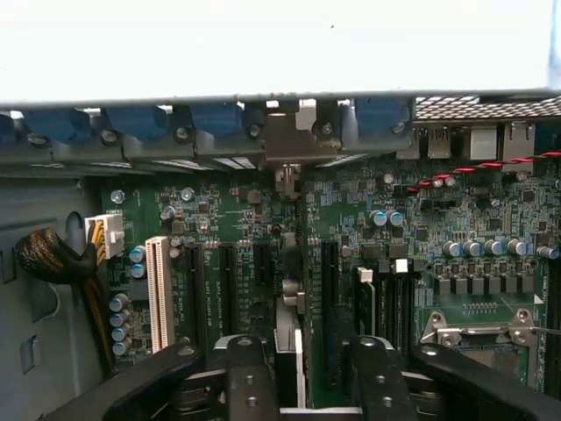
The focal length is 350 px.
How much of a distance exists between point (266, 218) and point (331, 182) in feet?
0.148

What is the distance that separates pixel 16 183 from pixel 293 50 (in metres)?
0.148

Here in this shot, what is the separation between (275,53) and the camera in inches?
2.19

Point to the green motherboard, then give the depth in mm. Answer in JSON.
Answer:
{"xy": [228, 228], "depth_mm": 209}

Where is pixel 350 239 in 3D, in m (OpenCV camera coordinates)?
(0.043, 0.015, 0.211)

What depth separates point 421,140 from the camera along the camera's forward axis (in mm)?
194

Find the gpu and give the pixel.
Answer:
(288, 303)

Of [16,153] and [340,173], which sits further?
[340,173]

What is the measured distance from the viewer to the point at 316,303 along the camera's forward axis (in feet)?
0.697

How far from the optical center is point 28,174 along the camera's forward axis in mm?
138

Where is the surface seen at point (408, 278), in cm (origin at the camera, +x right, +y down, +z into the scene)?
(7.6, 3.8, 20.3)

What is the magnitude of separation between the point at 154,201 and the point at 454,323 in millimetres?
201

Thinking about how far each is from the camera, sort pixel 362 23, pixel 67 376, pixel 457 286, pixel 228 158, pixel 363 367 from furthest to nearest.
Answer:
pixel 457 286, pixel 67 376, pixel 228 158, pixel 363 367, pixel 362 23

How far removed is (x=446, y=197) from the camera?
0.210 m

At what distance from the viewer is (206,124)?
87 mm

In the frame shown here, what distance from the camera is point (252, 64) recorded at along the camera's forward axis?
0.056 metres

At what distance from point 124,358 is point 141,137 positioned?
0.569ft

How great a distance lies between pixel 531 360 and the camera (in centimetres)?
21.9

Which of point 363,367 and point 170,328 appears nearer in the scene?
point 363,367
